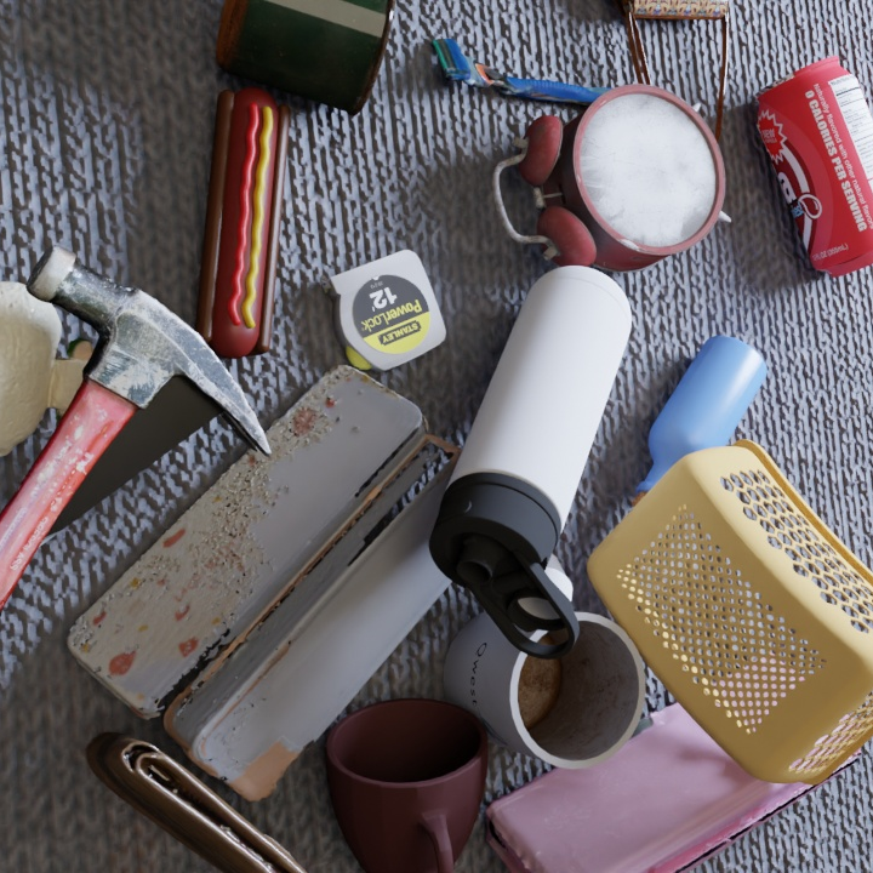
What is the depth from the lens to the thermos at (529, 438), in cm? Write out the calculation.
Edges: (576, 265), (512, 645)
Physical span parallel to the image plane ~ 21.8 cm
Span in pixels = sqrt((576 - 512)**2 + (645 - 265)**2) = 385 px
Focal length ~ 1110 px
Depth = focal length * physical span / span in pixels = 1110 * 21.8 / 385 = 62.9 cm
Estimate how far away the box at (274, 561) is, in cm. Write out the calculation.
Edges: (413, 402), (137, 715)
Physical span parallel to the image plane ~ 23.1 cm
Span in pixels = sqrt((413 - 137)**2 + (715 - 402)**2) = 417 px
Depth = focal length * physical span / span in pixels = 1110 * 23.1 / 417 = 61.5 cm
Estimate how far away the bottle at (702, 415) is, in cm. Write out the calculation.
Edges: (737, 338), (639, 495)
Physical span parallel to the image plane ~ 12.2 cm
Span in pixels = sqrt((737 - 639)**2 + (495 - 338)**2) = 185 px
Depth = focal length * physical span / span in pixels = 1110 * 12.2 / 185 = 73.2 cm
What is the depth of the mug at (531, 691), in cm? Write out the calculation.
Edges: (442, 684), (646, 684)
Physical span parallel to the image plane ~ 11.8 cm
Span in pixels = 646 - 442 = 204 px
Depth = focal length * physical span / span in pixels = 1110 * 11.8 / 204 = 64.2 cm
